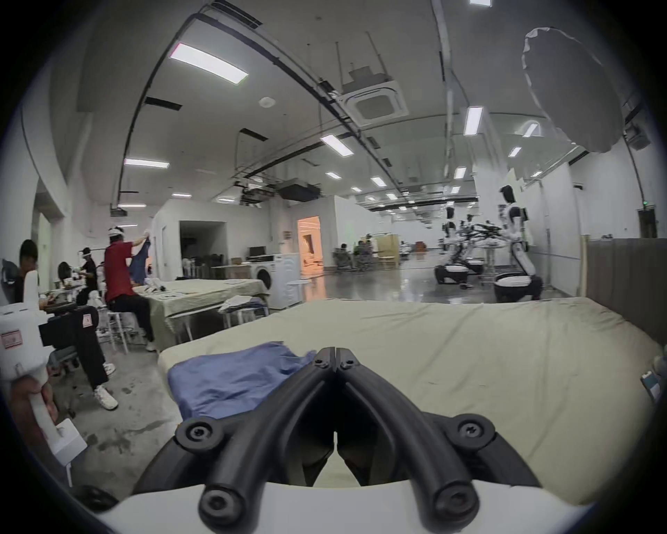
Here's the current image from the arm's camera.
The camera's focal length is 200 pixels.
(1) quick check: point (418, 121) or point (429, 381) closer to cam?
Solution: Going with point (429, 381).
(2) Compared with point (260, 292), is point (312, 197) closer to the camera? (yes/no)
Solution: No
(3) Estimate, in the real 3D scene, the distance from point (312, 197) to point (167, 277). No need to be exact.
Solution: roughly 6.6 metres
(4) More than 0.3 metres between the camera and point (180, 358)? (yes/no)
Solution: Yes
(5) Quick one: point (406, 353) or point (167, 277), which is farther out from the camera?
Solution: I think point (167, 277).
